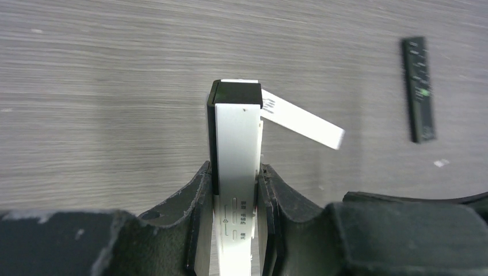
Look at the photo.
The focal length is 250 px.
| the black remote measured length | 14.9 cm |
